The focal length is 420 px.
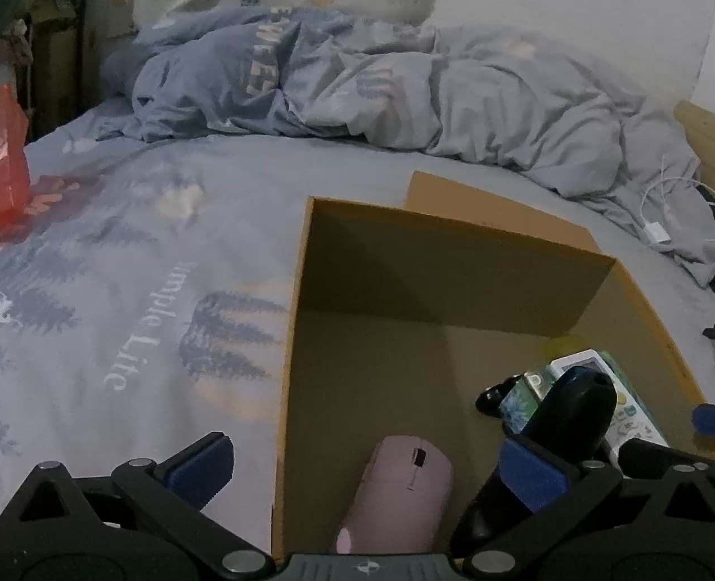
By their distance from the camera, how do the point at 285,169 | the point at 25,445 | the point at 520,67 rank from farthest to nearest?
the point at 520,67, the point at 285,169, the point at 25,445

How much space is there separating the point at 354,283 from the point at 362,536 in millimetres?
201

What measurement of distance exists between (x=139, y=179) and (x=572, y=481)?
2.089 ft

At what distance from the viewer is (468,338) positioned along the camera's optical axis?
374mm

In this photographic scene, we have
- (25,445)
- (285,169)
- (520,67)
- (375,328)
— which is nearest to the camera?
(25,445)

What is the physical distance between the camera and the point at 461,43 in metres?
1.015

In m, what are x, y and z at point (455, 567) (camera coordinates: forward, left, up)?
(0.055, -0.016, -0.044)

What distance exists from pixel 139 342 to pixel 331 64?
0.730 metres

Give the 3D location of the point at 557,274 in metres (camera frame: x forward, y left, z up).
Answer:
(0.344, -0.176, 0.018)

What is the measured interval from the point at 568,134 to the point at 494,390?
759 mm

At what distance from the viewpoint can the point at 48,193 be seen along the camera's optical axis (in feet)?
1.638

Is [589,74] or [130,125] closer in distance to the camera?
[130,125]

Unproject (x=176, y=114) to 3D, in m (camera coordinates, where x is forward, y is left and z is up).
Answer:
(0.696, 0.340, 0.341)

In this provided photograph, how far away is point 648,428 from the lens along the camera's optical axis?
7.80 inches

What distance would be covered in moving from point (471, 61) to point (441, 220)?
32.39 inches

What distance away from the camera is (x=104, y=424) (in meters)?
0.242

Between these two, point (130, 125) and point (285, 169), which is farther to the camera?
point (130, 125)

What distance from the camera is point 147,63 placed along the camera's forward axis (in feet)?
2.668

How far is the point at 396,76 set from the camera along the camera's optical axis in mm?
777

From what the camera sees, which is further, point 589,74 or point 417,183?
point 589,74

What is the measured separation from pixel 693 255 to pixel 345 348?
81.4 centimetres

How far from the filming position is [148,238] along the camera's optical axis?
429mm

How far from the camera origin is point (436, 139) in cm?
82.0
